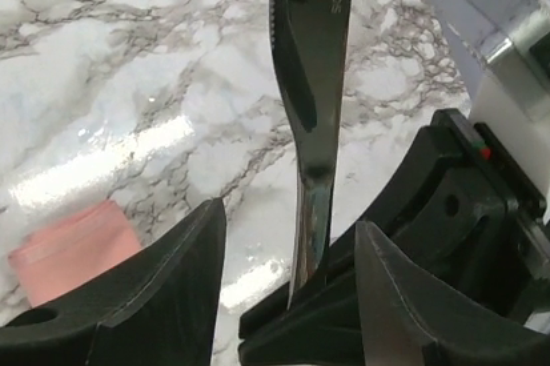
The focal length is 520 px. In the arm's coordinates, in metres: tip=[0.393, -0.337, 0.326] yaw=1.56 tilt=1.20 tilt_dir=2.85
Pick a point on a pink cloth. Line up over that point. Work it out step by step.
Pink cloth: at (71, 252)
Where the gripper would land: (75, 268)
Gap right in the image: about -0.005 m
Gap up in the image: about 0.011 m
Image right, in the arm's axes = (cos(yaw), sin(yaw)) = (cos(1.56), sin(1.56)) = (0.011, 1.000)
Image up, in the arm's axes = (-sin(yaw), cos(yaw)) = (-1.000, 0.011)
Move = gap right * image right + gap up * image up = -0.005 * (0.011, 1.000) + 0.011 * (-1.000, 0.011) = (-0.011, -0.005) m
Goal = tip + move = (0.393, -0.337) + (-0.011, -0.005) = (0.382, -0.342) m
Length of the move = sqrt((-0.011)^2 + (-0.005)^2) = 0.012 m
Lined up before the move (within 0.02 m)? 0.012 < 0.02, so yes
